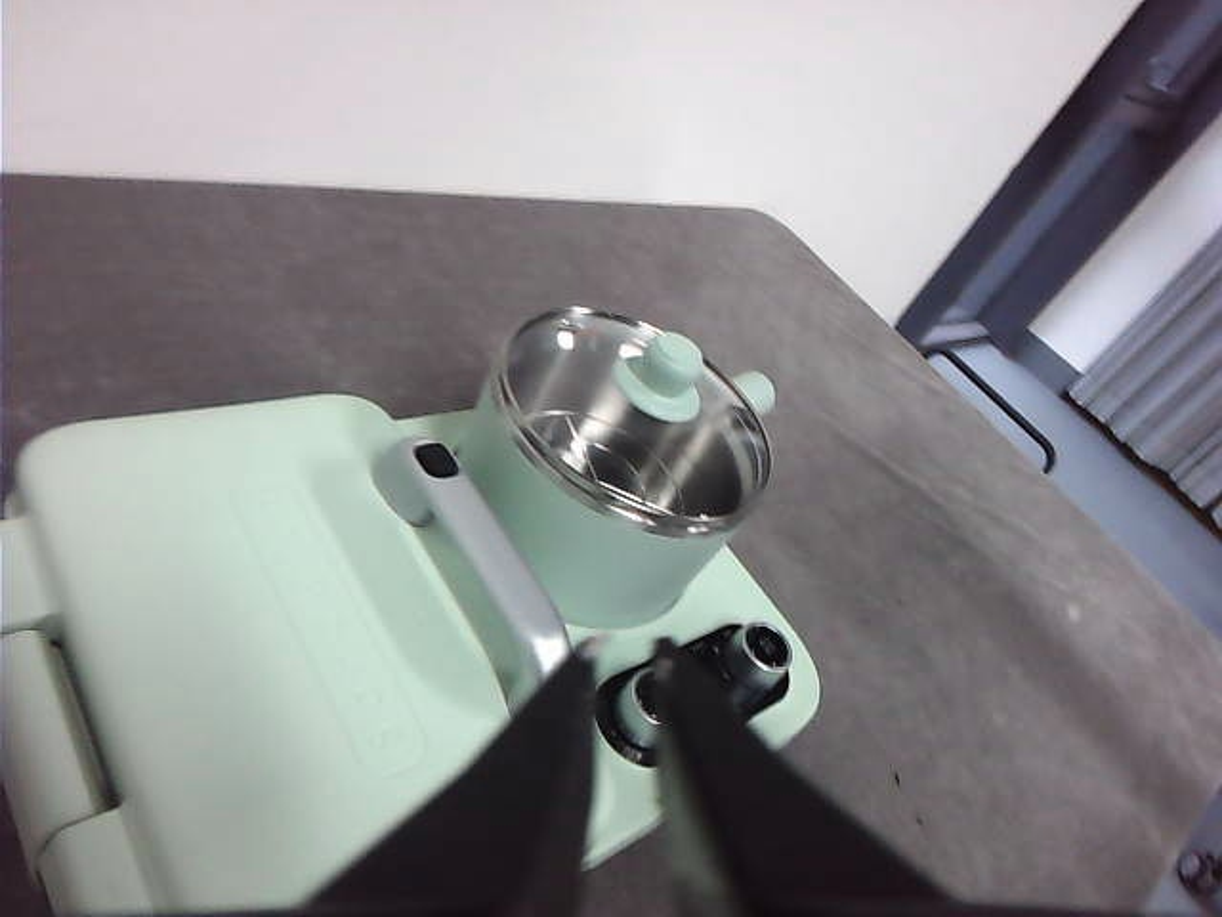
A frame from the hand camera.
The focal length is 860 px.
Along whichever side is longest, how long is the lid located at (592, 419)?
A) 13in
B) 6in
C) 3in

B

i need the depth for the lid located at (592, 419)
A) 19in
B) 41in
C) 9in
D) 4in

A

